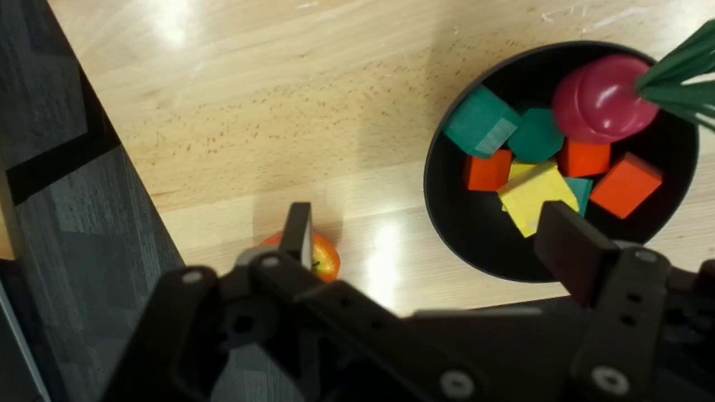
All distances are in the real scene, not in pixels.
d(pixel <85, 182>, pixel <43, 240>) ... 0.350 metres
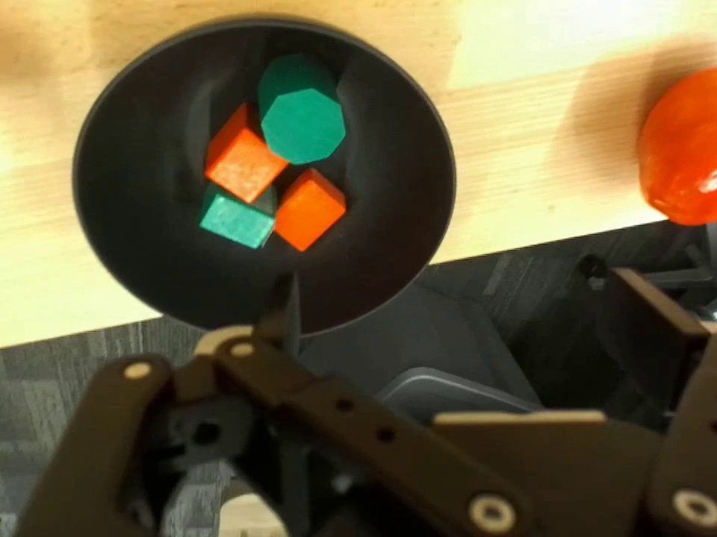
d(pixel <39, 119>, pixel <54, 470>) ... 0.249 metres
